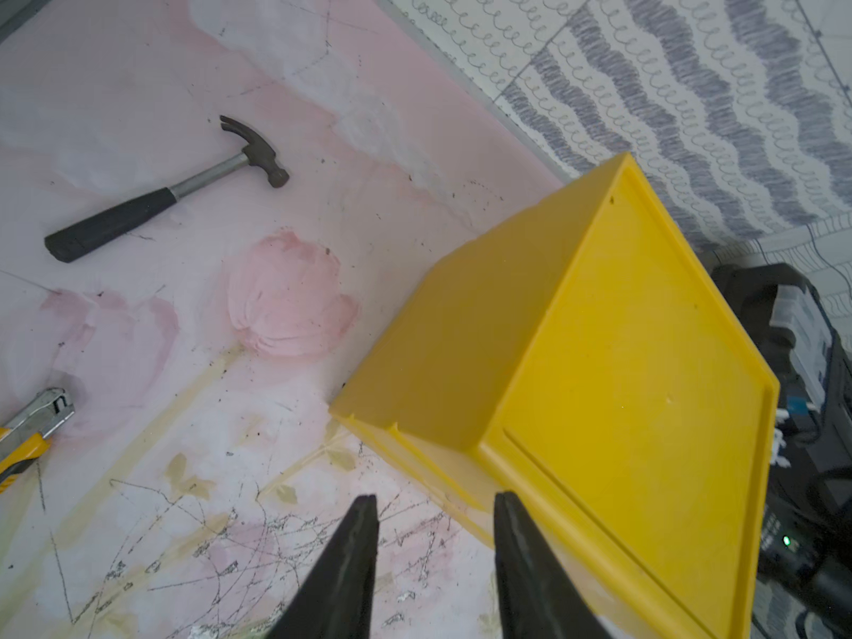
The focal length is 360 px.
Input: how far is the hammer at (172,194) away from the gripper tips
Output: 316 millimetres.
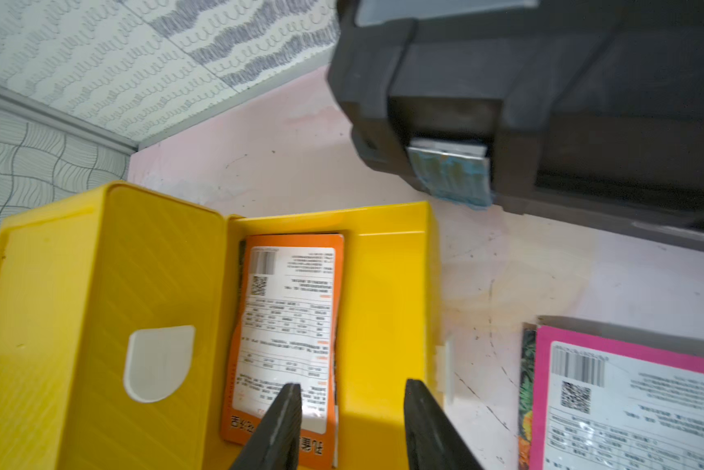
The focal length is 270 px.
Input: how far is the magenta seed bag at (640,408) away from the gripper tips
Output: 223 millimetres.
